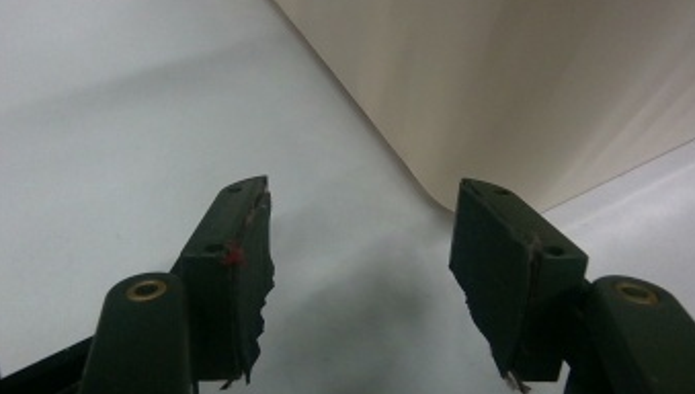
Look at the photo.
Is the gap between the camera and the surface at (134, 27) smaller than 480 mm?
Yes.

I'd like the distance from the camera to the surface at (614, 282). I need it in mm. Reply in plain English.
It's roughly 69 mm from the lens.

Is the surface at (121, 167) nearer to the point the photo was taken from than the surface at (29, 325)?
No.

